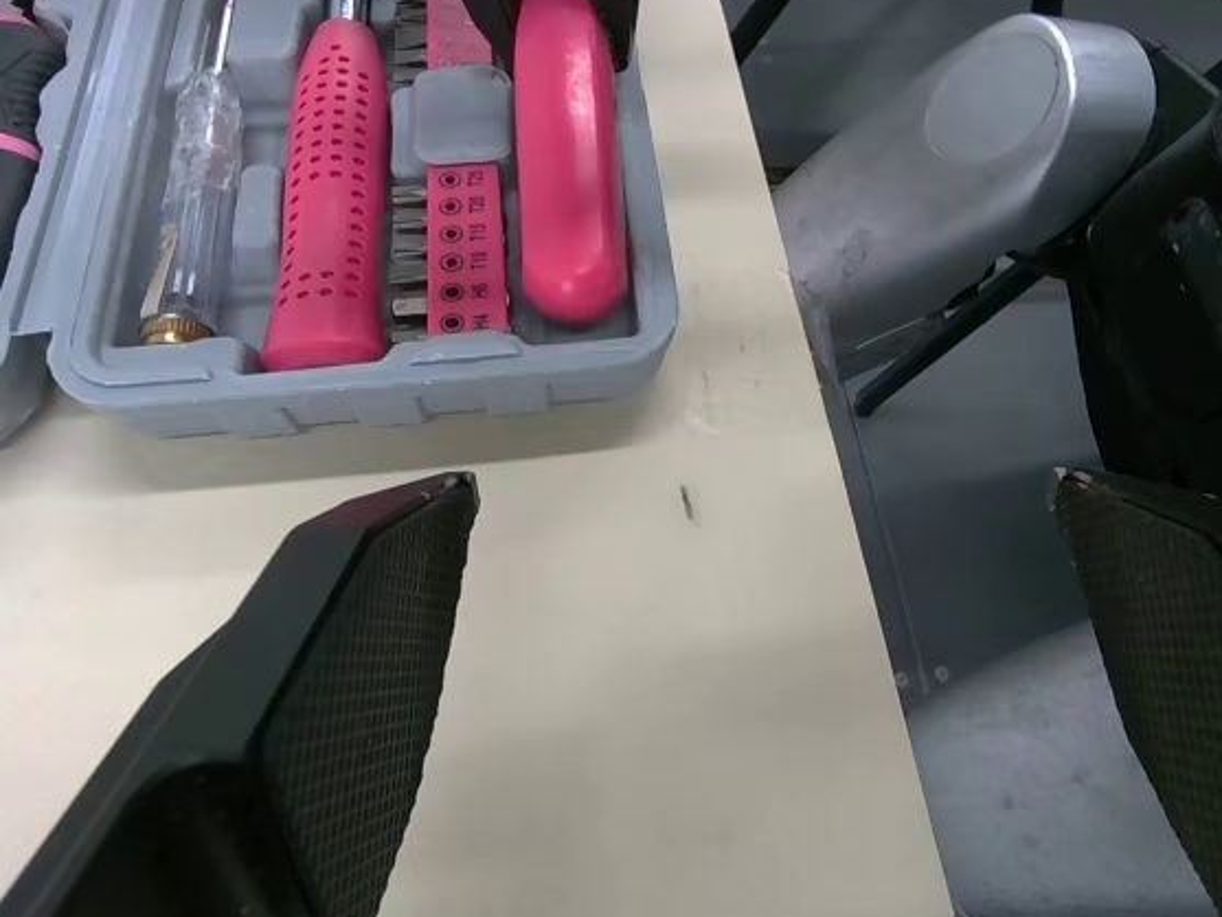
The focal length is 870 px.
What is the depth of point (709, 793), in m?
0.154
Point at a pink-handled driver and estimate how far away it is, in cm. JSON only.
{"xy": [323, 323], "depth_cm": 17.1}
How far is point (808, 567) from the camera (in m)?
0.175
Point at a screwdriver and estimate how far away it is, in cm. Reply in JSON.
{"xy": [207, 154], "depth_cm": 19.4}
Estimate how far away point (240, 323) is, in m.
0.180
